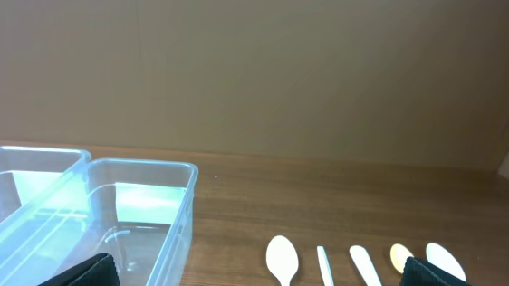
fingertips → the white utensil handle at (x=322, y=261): 290 mm.
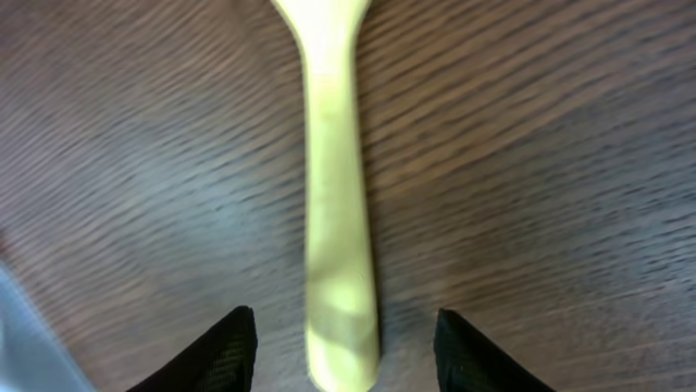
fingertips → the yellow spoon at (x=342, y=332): 9 mm.
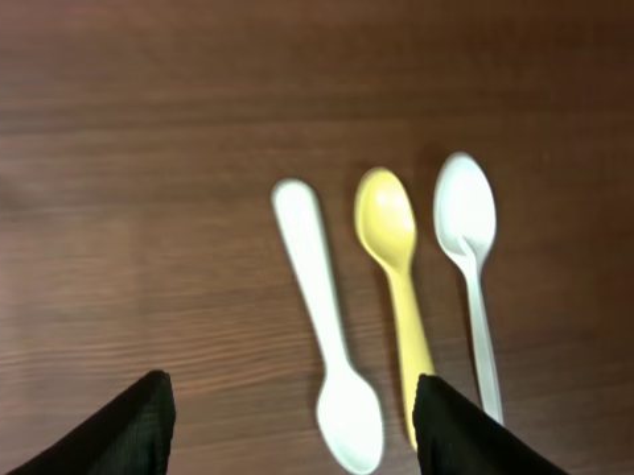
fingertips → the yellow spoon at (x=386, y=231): 155 mm.
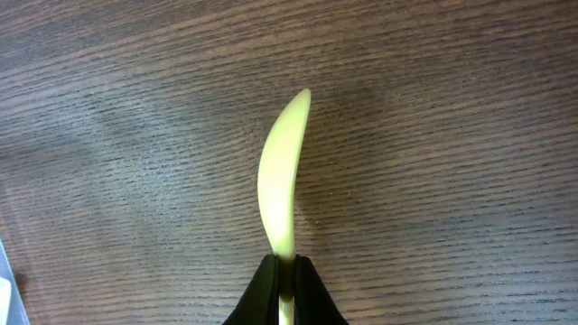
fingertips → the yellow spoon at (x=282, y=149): 39 mm.
